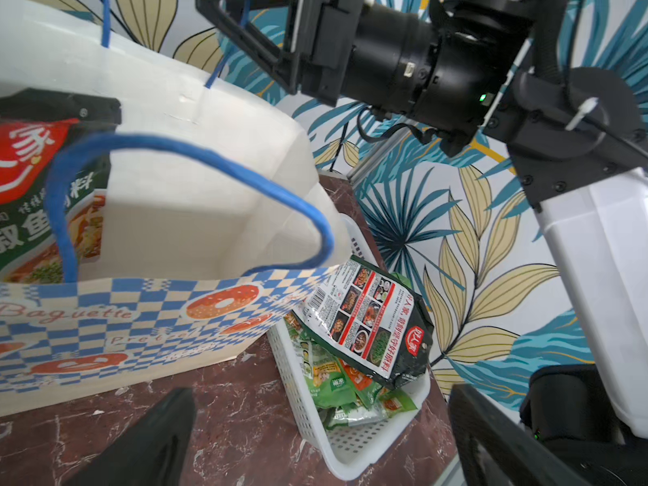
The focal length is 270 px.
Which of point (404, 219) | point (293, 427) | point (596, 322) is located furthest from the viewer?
point (404, 219)

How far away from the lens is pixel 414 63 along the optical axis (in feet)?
0.586

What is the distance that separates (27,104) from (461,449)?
12.39 inches

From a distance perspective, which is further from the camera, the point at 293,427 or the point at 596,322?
the point at 293,427

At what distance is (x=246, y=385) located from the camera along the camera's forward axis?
399 mm

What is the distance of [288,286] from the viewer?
194 mm

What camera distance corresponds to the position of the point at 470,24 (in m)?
0.178

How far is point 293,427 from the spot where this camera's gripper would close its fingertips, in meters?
0.384

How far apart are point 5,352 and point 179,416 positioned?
13.3 cm

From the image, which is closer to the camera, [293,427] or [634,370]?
[634,370]

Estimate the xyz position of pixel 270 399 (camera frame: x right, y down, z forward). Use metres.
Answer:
(-0.081, 0.221, 0.411)

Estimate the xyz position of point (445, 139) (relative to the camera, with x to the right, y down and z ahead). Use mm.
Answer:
(100, -80, 226)

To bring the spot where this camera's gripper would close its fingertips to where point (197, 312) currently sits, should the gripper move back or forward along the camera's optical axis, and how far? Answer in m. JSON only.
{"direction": "forward", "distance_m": 0.081}

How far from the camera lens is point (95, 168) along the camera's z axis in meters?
0.261

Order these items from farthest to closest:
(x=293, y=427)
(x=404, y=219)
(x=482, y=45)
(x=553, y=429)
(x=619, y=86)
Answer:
(x=404, y=219)
(x=293, y=427)
(x=553, y=429)
(x=482, y=45)
(x=619, y=86)

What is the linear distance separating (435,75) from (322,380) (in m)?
0.415

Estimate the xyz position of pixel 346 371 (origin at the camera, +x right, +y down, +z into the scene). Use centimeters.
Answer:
(3.8, 20.3, 46.0)

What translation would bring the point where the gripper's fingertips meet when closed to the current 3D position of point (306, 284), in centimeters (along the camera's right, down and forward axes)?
(-1.3, -2.0, 11.5)

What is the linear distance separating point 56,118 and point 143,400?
0.287 metres

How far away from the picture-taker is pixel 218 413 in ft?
1.182

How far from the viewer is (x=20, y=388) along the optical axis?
197 mm

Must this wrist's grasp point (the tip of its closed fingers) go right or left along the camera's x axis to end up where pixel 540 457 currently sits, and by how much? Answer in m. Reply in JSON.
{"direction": "right", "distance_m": 0.051}

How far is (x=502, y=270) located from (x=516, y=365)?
19.7 centimetres

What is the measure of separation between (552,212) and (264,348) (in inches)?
15.84

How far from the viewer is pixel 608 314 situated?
195 millimetres

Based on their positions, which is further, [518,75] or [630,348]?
[630,348]

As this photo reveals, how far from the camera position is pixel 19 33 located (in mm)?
171
